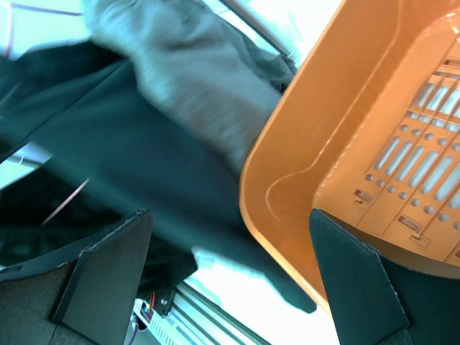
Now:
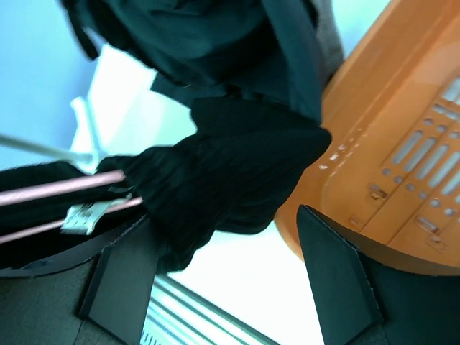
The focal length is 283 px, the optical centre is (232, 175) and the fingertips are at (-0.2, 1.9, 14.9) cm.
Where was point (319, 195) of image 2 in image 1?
[311, 203]
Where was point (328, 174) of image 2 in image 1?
[318, 184]
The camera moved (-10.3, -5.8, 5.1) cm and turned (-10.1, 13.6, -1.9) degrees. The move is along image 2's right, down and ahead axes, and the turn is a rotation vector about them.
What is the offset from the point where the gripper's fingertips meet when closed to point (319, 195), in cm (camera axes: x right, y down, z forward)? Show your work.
In image 1: (311, 203)
Lens distortion: small
Corrected for the turn = (311, 203) rotated by (10.1, -13.6, 1.9) degrees = (242, 154)
Disparity in x = 242 − 319 = -77 px
Pixels from centre = 242 − 232 = 10 px
Depth = (focal length × move right − pixels from centre × move ahead) / disparity = (283 × (-10.3) − 10 × 5.1) / (-77) = (-2914.9 − 51) / (-77) = -2965.9 / (-77) = 38.5 cm
Right of the camera = (x − centre x) × depth / focal length = (319 − 232) × 38.5 / 283 = 11.8 cm
Down from the camera = (y − centre y) × depth / focal length = (195 − 175) × 38.5 / 283 = 2.7 cm
From the fingertips = (right, down, depth) − fingertips = (11.8, 2.7, 38.5) − (-0.2, 1.9, 14.9) = (12.0, 0.8, 23.6) cm
Would closing now pinch that exact spot? no
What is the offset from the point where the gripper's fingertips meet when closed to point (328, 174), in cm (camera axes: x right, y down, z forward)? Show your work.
In image 1: (318, 184)
Lens distortion: small
Corrected for the turn = (318, 184) rotated by (10.1, -13.6, 1.9) degrees = (249, 136)
Disparity in x = 249 − 328 = -79 px
Pixels from centre = 249 − 232 = 17 px
Depth = (focal length × move right − pixels from centre × move ahead) / disparity = (283 × (-10.3) − 17 × 5.1) / (-79) = (-2914.9 − 86.7) / (-79) = -3001.6 / (-79) = 38.0 cm
Right of the camera = (x − centre x) × depth / focal length = (328 − 232) × 38.0 / 283 = 12.9 cm
Down from the camera = (y − centre y) × depth / focal length = (174 − 175) × 38.0 / 283 = -0.1 cm
From the fingertips = (right, down, depth) − fingertips = (12.9, -0.1, 38.0) − (-0.2, 1.9, 14.9) = (13.1, -2.0, 23.1) cm
Would closing now pinch that exact spot? no
